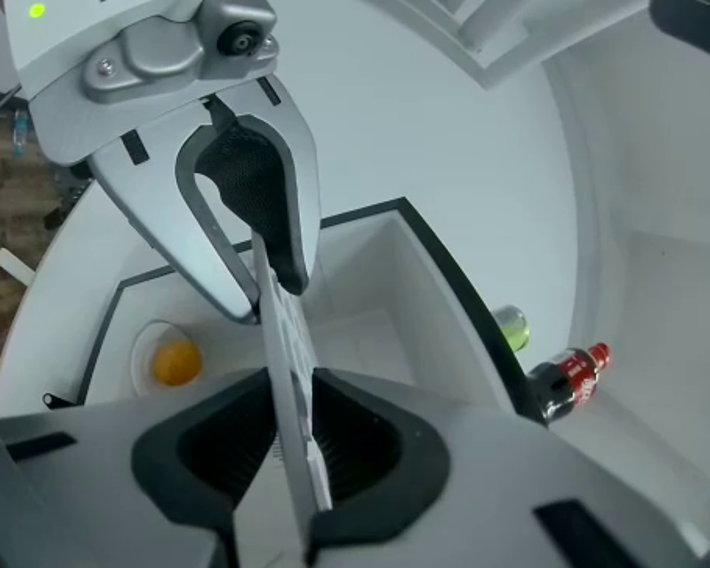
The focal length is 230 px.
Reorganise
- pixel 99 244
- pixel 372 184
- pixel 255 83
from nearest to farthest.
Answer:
pixel 255 83, pixel 99 244, pixel 372 184

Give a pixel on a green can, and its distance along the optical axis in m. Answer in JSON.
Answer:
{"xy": [512, 328], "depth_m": 0.305}

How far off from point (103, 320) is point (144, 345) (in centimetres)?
7.2

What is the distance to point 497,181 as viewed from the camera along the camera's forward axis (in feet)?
2.997

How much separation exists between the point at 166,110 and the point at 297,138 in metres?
0.062

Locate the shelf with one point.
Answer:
(286,347)

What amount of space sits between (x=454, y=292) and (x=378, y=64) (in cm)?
94.5

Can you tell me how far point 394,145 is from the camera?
780 millimetres

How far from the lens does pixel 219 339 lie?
0.397m

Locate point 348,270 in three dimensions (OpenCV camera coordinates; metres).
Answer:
(-0.009, -0.019, 0.341)

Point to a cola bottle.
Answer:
(571, 378)

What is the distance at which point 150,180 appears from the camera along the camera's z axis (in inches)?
2.26

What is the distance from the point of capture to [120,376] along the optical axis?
8.12 inches

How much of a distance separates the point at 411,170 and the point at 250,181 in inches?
32.93

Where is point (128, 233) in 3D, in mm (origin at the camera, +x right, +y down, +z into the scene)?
(-418, -86, 306)

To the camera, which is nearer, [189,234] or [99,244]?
[189,234]

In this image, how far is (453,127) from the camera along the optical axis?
81.4 cm

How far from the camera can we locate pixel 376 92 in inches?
28.12

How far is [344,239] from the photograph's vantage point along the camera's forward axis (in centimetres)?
29.7

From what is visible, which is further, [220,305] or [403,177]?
[403,177]
